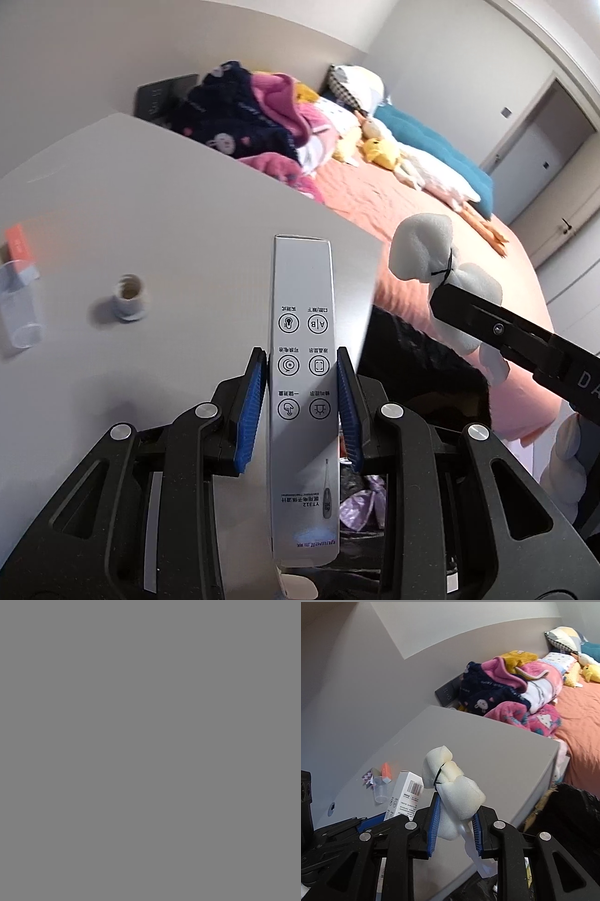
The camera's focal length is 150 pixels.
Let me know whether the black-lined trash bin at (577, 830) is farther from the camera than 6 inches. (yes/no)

yes

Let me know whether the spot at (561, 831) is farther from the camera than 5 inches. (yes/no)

yes

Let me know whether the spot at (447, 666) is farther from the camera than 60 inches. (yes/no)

no

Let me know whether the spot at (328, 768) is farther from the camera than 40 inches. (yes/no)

no

